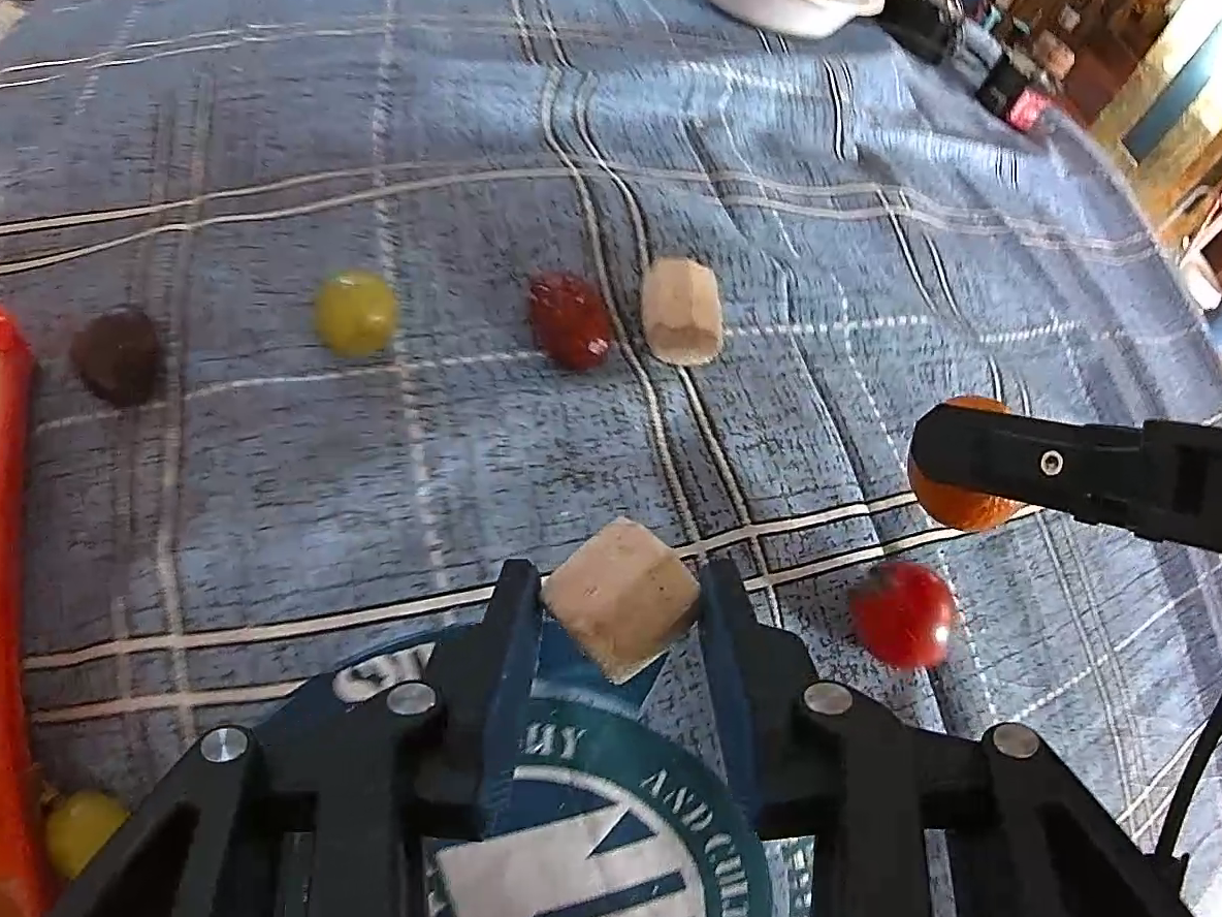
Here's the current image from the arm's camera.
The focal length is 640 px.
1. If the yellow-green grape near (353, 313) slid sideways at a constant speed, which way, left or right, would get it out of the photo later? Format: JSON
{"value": "right"}
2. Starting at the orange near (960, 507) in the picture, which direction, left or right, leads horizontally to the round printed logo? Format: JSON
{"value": "left"}
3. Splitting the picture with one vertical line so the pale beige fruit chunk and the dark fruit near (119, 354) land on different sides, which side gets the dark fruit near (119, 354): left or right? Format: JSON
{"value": "left"}
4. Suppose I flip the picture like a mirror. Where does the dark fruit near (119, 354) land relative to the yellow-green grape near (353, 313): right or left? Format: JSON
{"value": "right"}
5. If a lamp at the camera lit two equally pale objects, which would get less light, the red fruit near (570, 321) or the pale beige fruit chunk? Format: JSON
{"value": "the red fruit"}
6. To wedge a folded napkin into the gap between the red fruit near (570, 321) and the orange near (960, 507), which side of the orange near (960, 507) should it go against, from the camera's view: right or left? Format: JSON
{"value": "left"}
